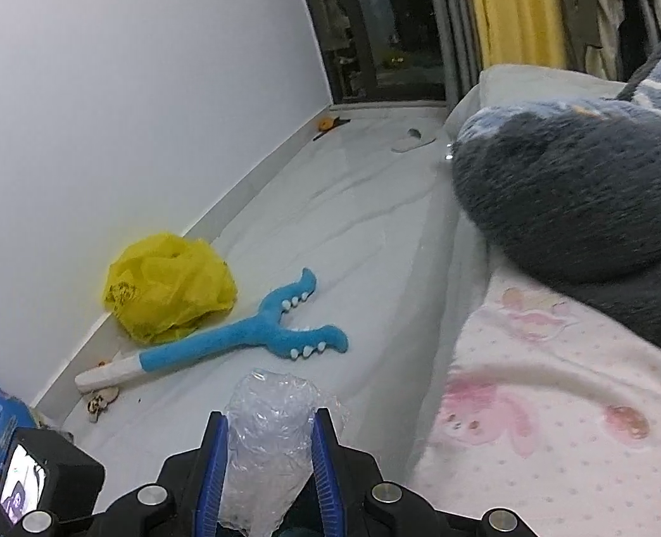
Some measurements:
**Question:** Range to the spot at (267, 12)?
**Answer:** The camera depth at the spot at (267, 12) is 153.9 centimetres.

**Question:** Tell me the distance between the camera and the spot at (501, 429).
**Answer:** The distance between the lens and the spot at (501, 429) is 18.0 centimetres.

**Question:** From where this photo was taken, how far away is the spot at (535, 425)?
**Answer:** The distance from the camera to the spot at (535, 425) is 17.2 centimetres.

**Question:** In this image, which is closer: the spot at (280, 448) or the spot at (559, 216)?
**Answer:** Between the spot at (280, 448) and the spot at (559, 216), the one that comes first in depth is the spot at (280, 448).

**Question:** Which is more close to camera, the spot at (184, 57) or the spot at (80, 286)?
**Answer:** The spot at (184, 57) and the spot at (80, 286) differ in depth, and the closer of them is the spot at (80, 286).

